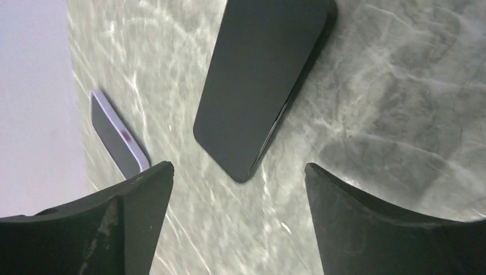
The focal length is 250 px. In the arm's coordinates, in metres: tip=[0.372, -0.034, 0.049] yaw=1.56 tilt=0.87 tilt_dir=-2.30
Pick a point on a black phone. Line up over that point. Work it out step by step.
Black phone: pixel (264, 86)
Spot straight below the gripper: (277, 148)
Gap right in the picture ≈ -0.009 m
Gap up in the picture ≈ 0.044 m
Picture right, in the arm's axes = (cos(yaw), sin(yaw)) = (cos(1.56), sin(1.56)) = (0.011, 1.000)
Picture up, in the arm's axes = (-sin(yaw), cos(yaw)) = (-1.000, 0.011)
Move = gap right × picture right + gap up × picture up = -0.009 × (0.011, 1.000) + 0.044 × (-1.000, 0.011) = (-0.044, -0.009) m
New position = tip + move = (0.372, -0.034) + (-0.044, -0.009) = (0.328, -0.043) m
Length of the move = √((-0.044)² + (-0.009)²) = 0.045 m
Lined up to begin with (within 0.02 m)? 0.045 ≥ 0.02, so no
